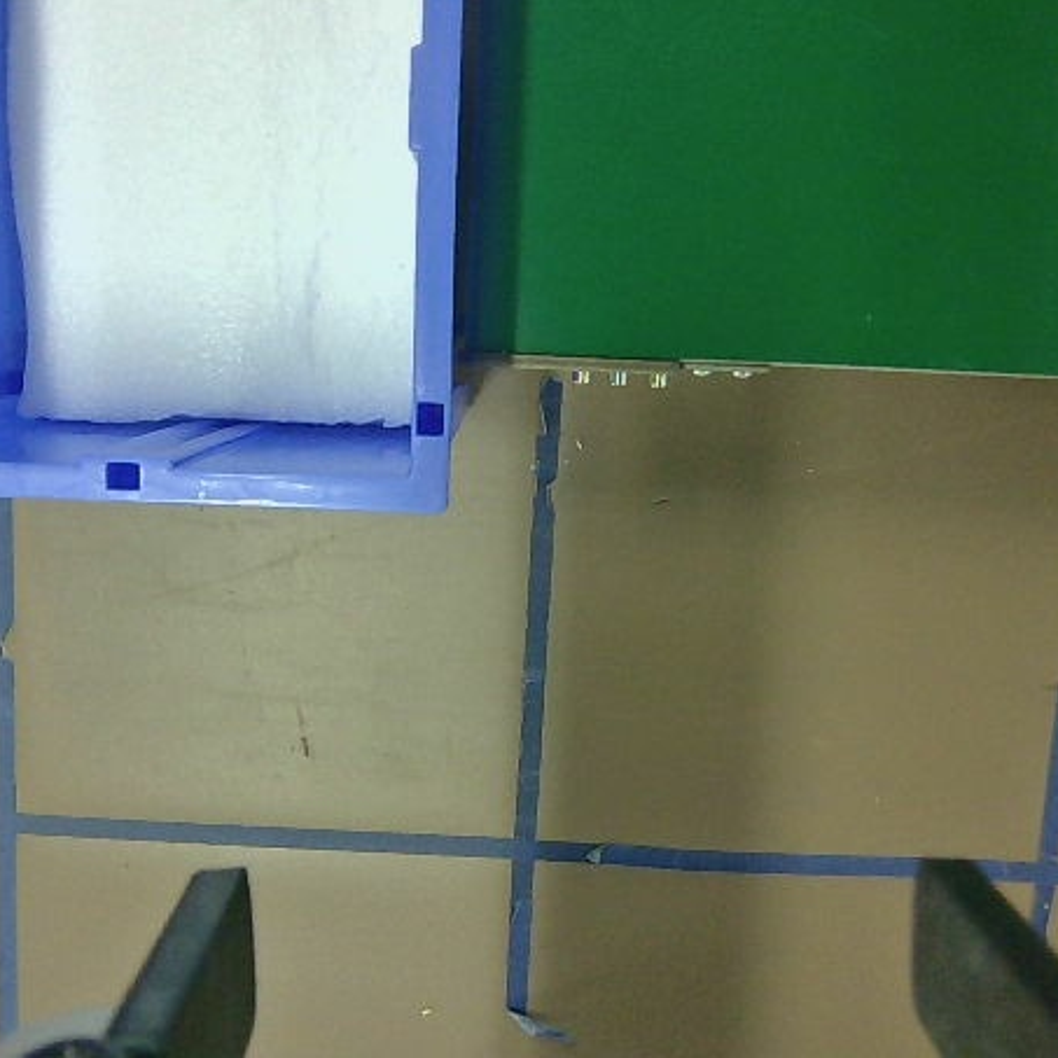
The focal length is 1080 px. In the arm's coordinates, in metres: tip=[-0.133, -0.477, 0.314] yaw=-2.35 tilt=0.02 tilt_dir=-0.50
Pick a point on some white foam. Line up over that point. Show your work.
White foam: at (216, 169)
Where the gripper would land: (527, 561)
Gap right in the picture ≈ -0.121 m
Gap up in the picture ≈ 0.163 m
Picture right, in the arm's axes = (cos(yaw), sin(yaw)) = (cos(-2.35), sin(-2.35)) = (-0.703, -0.711)
Picture up, in the arm's axes = (-sin(yaw), cos(yaw)) = (0.711, -0.703)
Move = gap right × picture right + gap up × picture up = -0.121 × (-0.703, -0.711) + 0.163 × (0.711, -0.703) = (0.201, -0.029) m
New position = tip + move = (-0.133, -0.477) + (0.201, -0.029) = (0.068, -0.506) m
Distance to move = √(0.201² + (-0.029)²) = 0.203 m
Lined up already (within 0.02 m)? 0.203 ≥ 0.02, so no
